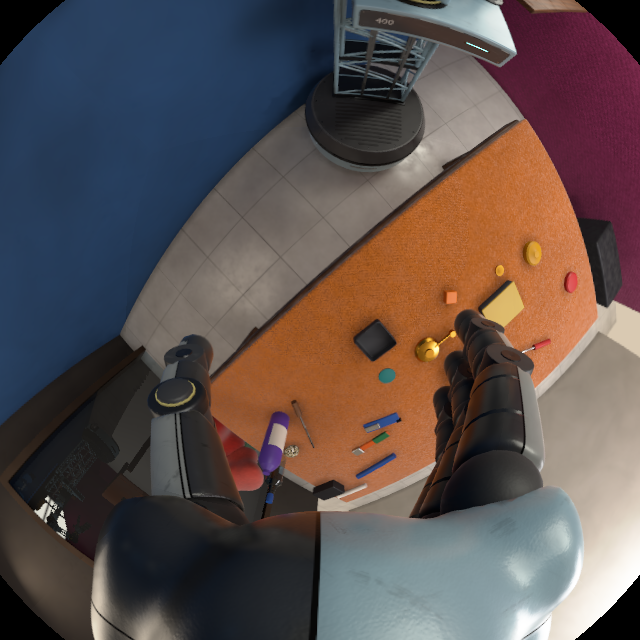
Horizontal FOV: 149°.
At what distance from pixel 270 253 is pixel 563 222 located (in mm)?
1480

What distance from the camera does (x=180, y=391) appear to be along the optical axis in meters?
0.090

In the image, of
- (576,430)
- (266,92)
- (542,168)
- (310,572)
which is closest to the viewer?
(310,572)

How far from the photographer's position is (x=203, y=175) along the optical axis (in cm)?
105.2

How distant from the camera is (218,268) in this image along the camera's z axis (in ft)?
4.729

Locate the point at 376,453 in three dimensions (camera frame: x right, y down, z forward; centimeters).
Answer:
(24.5, 57.9, 94.4)

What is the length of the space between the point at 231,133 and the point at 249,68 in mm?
387

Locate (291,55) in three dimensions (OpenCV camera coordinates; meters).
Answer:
(-0.118, -1.094, 0.590)

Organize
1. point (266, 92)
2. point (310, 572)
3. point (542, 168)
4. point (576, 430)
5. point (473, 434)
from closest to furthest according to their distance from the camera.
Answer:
point (310, 572) → point (473, 434) → point (542, 168) → point (266, 92) → point (576, 430)

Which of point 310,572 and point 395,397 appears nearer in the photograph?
point 310,572

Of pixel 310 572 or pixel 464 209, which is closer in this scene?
pixel 310 572

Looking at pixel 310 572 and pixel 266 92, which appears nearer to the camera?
pixel 310 572

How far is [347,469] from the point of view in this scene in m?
0.992

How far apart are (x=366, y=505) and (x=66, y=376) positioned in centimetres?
319.5

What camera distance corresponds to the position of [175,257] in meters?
1.423

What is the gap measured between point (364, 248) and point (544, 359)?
94.0cm

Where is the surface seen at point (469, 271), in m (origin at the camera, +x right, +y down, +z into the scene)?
(0.463, -0.150, 0.658)

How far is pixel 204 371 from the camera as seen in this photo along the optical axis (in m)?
0.123

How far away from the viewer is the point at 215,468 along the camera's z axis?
0.212 ft

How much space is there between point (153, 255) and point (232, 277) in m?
0.569

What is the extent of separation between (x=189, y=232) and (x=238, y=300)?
56.1cm

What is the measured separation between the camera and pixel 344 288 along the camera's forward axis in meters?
0.701

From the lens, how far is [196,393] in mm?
94
